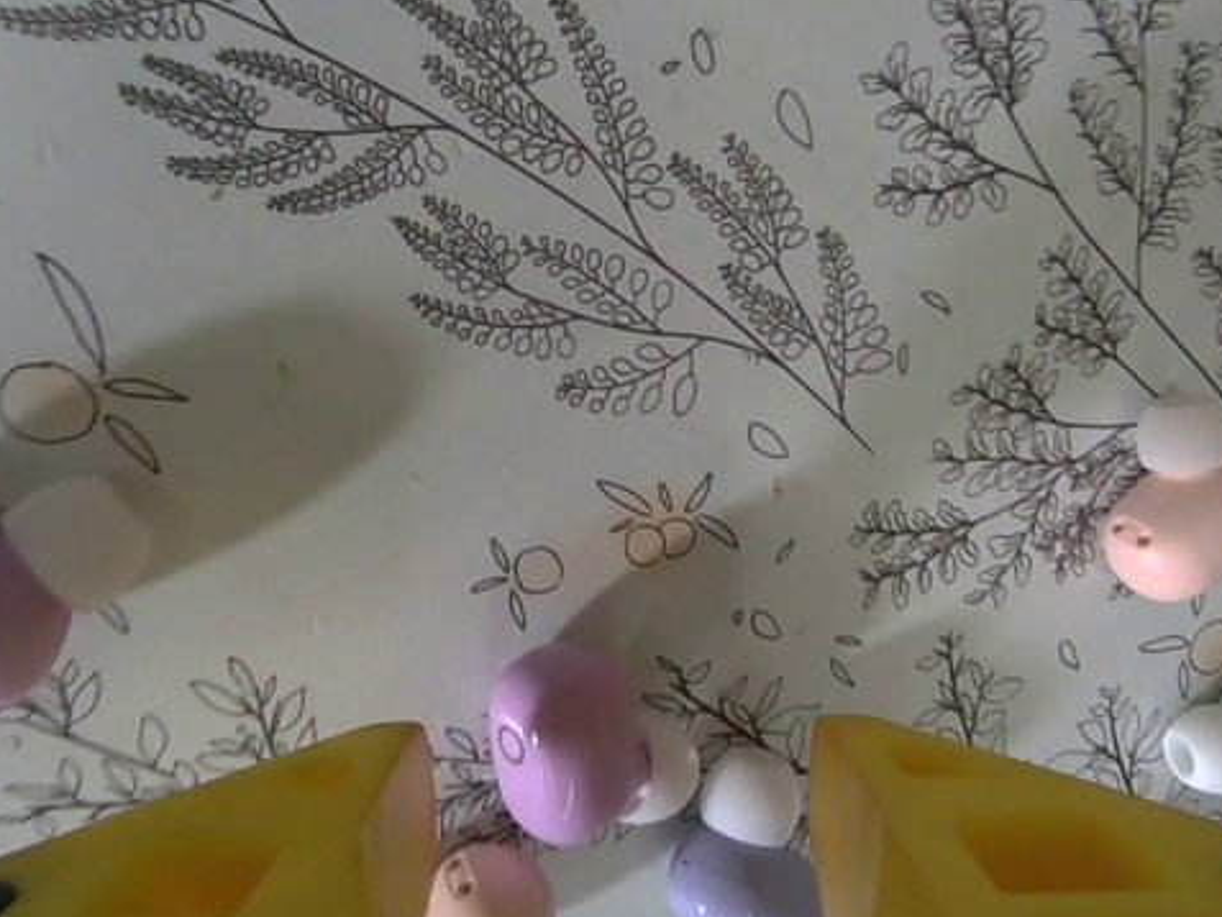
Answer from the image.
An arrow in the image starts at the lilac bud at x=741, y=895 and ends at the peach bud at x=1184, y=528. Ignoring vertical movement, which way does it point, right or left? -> right
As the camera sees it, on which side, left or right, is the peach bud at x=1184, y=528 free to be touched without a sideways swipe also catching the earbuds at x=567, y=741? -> right
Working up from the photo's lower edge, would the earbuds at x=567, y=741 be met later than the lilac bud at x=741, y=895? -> yes
